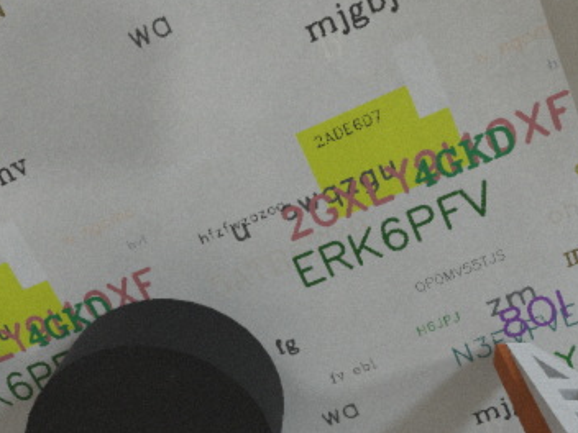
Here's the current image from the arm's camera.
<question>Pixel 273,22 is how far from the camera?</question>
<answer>about 14.5 centimetres</answer>
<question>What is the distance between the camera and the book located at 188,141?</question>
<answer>about 15.3 centimetres</answer>
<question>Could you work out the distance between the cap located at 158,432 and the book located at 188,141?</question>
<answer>about 5.5 centimetres</answer>
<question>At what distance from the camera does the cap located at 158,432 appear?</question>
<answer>about 14.8 centimetres</answer>
